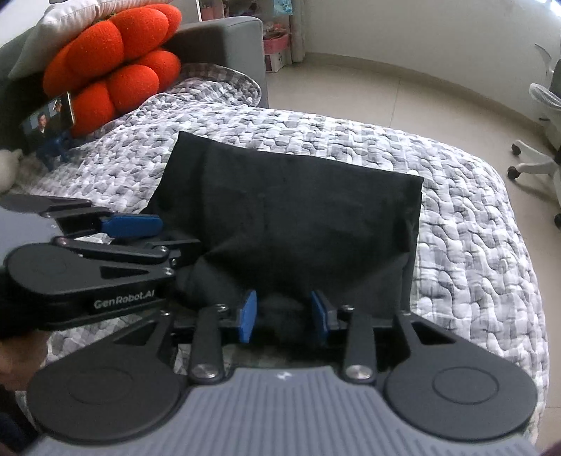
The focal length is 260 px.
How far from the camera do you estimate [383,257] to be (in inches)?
7.06

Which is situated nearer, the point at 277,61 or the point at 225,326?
the point at 225,326

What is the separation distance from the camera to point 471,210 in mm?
225

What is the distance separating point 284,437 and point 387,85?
187.9 cm

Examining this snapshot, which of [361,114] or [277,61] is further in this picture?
[277,61]

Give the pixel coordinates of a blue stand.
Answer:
(53, 149)

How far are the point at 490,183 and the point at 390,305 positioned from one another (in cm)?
24.0

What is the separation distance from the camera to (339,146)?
295mm

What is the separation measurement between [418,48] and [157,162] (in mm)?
1942

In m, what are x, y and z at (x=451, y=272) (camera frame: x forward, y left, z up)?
(0.183, -0.143, -0.036)

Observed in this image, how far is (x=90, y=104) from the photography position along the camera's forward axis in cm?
38.1

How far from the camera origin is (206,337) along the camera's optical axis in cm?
7.1

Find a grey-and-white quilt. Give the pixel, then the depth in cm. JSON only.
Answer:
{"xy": [473, 228], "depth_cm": 20.9}

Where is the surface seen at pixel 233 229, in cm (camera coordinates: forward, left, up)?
(19.7, 3.6, -0.1)

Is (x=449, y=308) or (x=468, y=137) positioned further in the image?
(x=468, y=137)

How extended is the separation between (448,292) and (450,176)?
0.152m

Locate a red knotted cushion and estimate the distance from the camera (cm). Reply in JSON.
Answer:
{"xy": [115, 58], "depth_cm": 37.1}

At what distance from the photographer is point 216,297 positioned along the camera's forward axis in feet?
0.545

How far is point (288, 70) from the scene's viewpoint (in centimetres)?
167.7

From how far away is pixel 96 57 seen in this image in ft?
1.086

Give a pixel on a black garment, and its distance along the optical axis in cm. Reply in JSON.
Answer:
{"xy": [288, 210], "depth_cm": 20.1}
